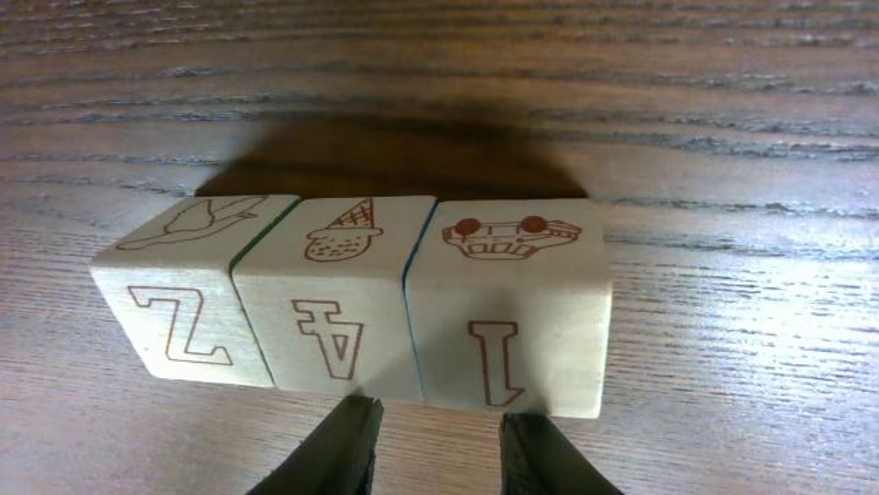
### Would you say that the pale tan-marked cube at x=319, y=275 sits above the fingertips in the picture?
Yes.

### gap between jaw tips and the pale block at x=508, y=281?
43 millimeters.

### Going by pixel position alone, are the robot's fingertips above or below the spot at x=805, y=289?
Below.

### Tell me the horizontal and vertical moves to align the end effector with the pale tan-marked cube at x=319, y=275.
Left by 18 millimeters, then up by 37 millimeters.

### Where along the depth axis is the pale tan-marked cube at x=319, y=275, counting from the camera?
71 millimeters.

